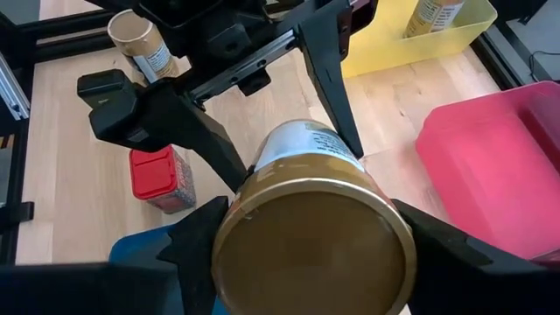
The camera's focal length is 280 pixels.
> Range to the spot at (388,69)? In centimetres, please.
46.1
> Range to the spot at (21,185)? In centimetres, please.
39.0
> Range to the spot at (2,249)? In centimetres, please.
35.7
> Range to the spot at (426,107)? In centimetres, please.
43.3
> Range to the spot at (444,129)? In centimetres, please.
40.7
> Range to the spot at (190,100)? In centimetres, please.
16.7
